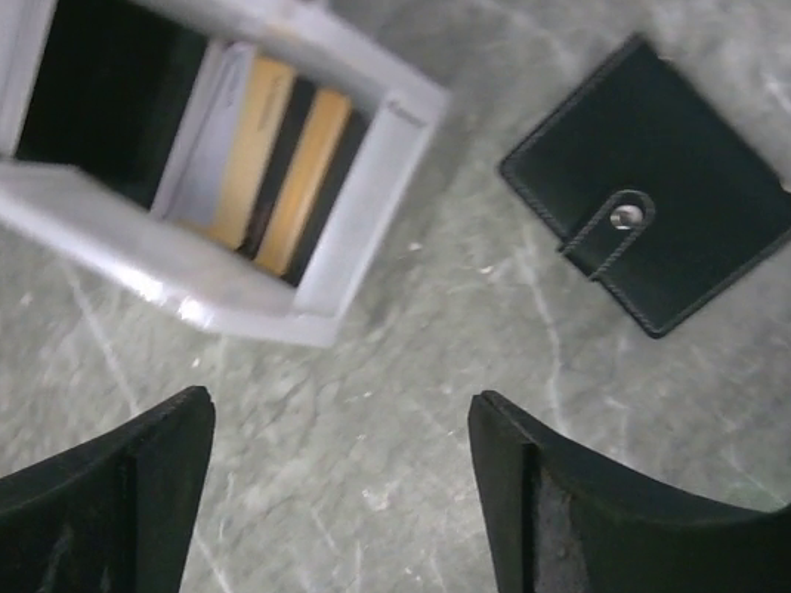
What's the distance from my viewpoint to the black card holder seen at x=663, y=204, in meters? 0.239
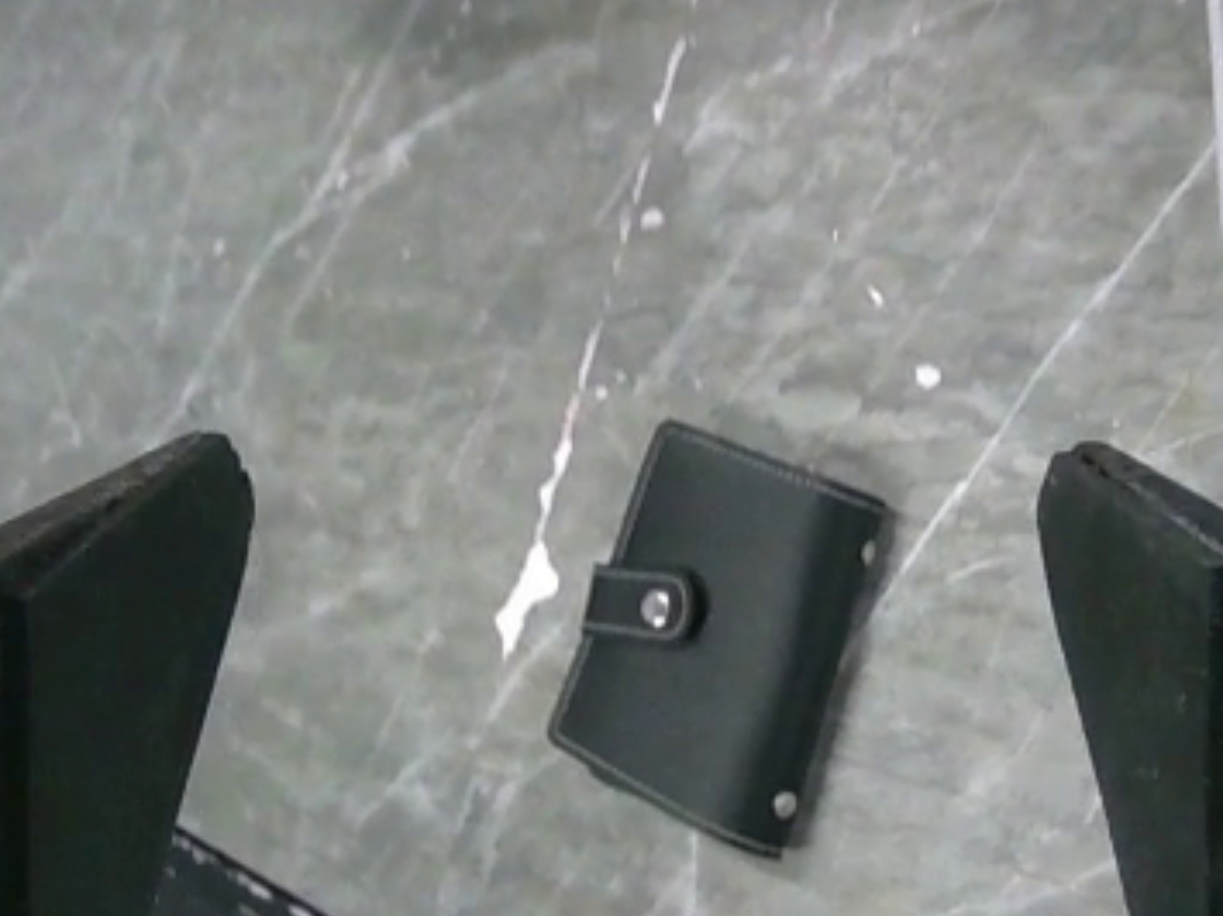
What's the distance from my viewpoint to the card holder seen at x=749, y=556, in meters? 0.387
